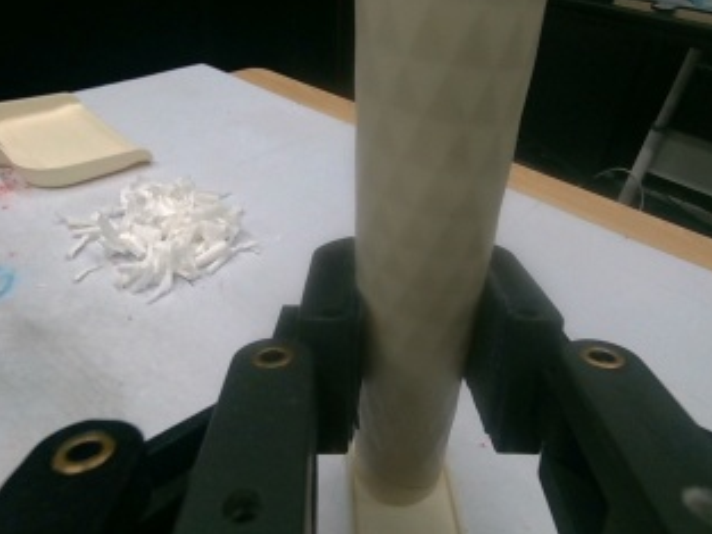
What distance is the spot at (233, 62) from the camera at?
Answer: 148.6 cm.
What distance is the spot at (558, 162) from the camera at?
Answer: 185.7 cm.
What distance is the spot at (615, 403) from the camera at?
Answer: 6.1 cm.
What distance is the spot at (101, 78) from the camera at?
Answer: 116.8 cm.
